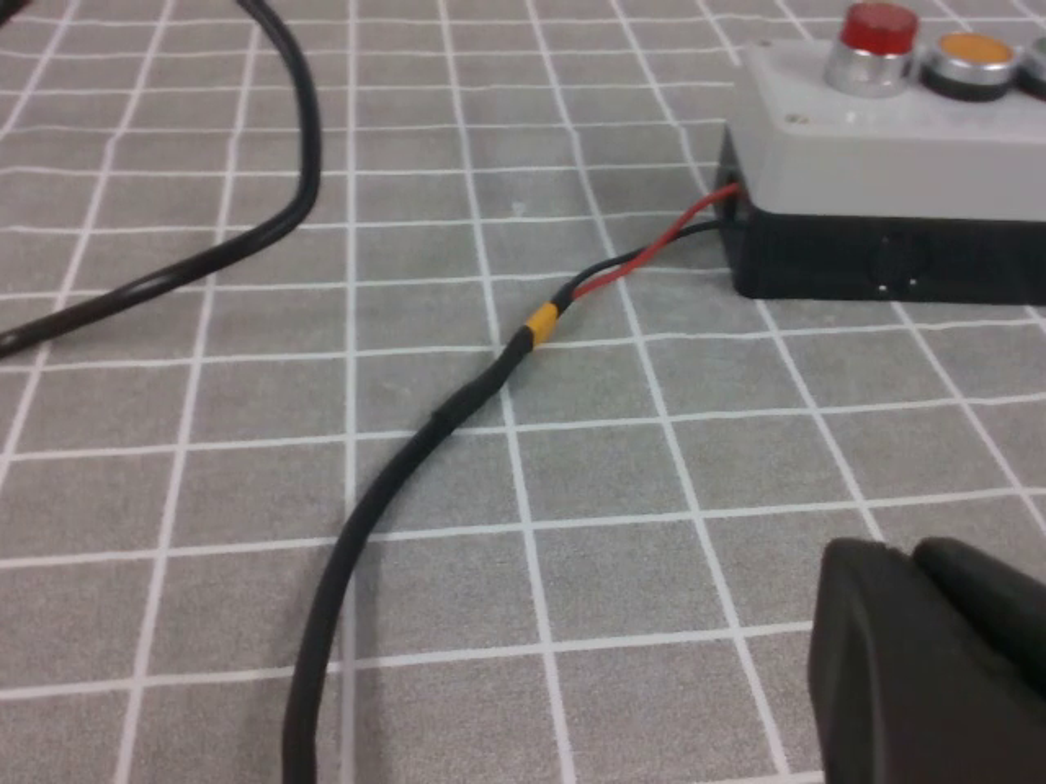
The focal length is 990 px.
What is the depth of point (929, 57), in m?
0.336
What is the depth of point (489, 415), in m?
0.311
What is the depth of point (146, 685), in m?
0.239
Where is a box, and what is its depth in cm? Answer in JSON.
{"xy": [891, 157], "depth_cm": 32.2}
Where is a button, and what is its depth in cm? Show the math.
Position in the image: (878, 31)
Opposite edges: (836, 43), (912, 56)
Size in the image = √((912 - 836)² + (56 - 43)²) = 77 px
True size ≈ 2.4 cm
Depth = focal length × true size / size in the image = 990 × 2.4 / 77 = 30.9 cm
